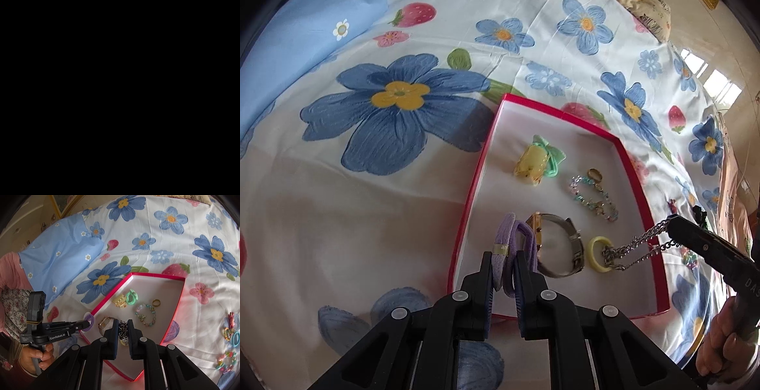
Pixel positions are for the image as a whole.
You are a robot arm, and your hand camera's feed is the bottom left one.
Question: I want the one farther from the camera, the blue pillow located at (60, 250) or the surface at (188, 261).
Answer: The blue pillow located at (60, 250) is more distant.

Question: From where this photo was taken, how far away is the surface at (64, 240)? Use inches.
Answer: Approximately 22.5 inches.

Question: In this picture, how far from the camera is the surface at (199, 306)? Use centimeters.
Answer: I'd estimate 17.2 centimeters.

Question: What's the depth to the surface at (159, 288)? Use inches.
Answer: 10.6 inches from the camera.

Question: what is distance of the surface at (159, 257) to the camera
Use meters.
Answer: Around 0.377 meters.

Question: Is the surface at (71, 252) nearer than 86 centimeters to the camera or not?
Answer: Yes.

